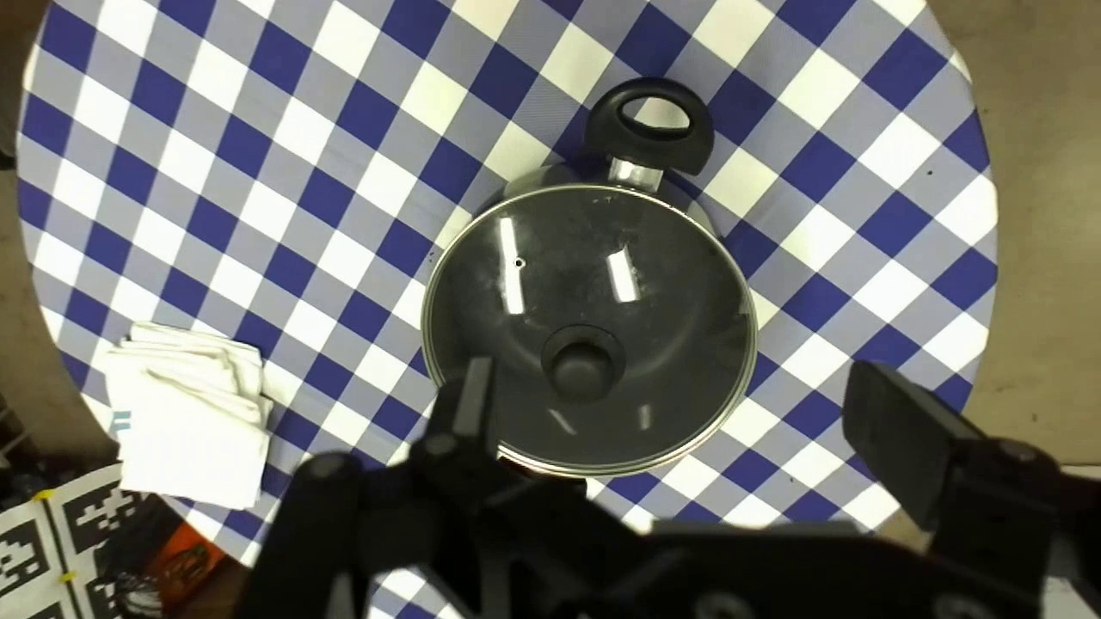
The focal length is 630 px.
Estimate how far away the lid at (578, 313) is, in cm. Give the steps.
True span ≈ 24.5 cm
Edge pixels: (486, 212), (698, 445)
Span in pixels = sqrt((698 - 486)^2 + (445 - 212)^2) = 315 px
Depth = focal length * true span / span in pixels = 630 * 24.5 / 315 = 49.0 cm
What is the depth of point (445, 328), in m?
0.49
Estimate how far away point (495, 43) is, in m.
0.48
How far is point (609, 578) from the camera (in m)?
0.08
